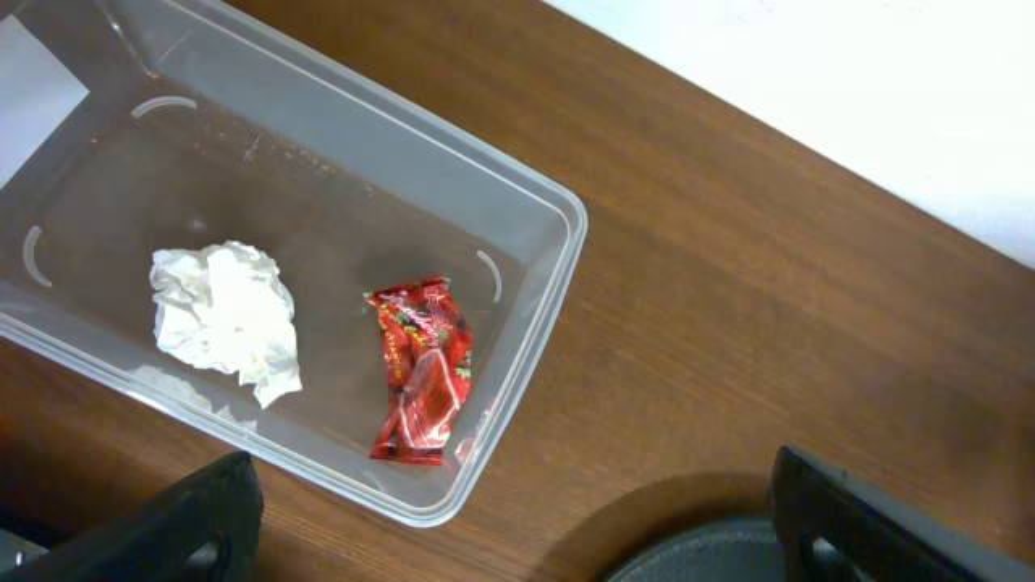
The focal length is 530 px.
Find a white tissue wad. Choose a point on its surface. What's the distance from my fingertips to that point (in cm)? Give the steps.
Where the fingertips would meet: pixel (513, 478), depth ≈ 9.5 cm
White tissue wad: pixel (223, 328), depth ≈ 29.7 cm
Forward = object depth - fingertip depth = 29.7 - 9.5 = 20.2 cm
Right of the fingertips ≈ -16.7 cm
Down from the fingertips ≈ -1.3 cm
Distance = √(forward² + right² + down²) = √(20.2² + (-16.7)² + (-1.3)²) = 26.2 cm
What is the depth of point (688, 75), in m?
0.445
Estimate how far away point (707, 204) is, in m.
0.424
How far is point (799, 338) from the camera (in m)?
0.412
